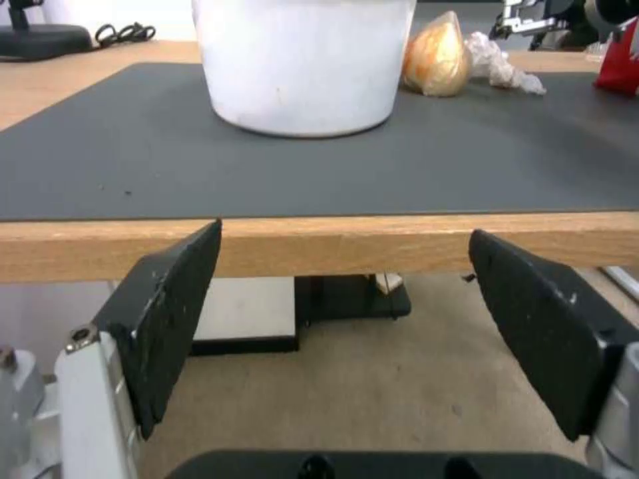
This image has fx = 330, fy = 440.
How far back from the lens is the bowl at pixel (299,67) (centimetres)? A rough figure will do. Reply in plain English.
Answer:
The camera is separated from the bowl at pixel (299,67) by 24 cm.
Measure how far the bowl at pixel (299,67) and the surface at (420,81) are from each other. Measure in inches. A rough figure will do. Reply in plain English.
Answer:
The surface at (420,81) lies at a distance from the bowl at pixel (299,67) of about 8 in.
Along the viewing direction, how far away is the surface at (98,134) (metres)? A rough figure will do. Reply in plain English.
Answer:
The distance between the lens and the surface at (98,134) is 0.27 m.
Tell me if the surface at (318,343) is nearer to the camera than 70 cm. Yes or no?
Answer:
no
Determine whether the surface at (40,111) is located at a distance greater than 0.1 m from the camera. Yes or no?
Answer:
yes
